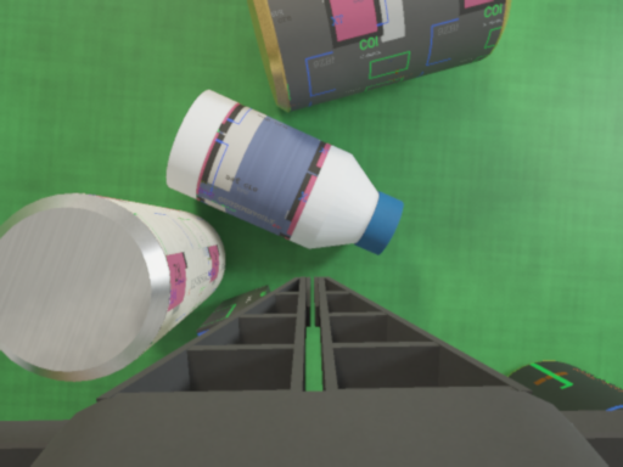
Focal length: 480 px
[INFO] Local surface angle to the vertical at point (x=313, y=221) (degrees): 58
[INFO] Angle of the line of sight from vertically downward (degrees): 3
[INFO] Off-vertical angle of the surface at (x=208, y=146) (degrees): 85
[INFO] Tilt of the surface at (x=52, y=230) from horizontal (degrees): 0
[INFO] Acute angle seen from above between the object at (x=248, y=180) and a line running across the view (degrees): 24
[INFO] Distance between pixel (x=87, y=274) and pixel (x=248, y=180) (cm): 9.8
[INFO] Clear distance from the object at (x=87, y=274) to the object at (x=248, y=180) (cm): 0.8
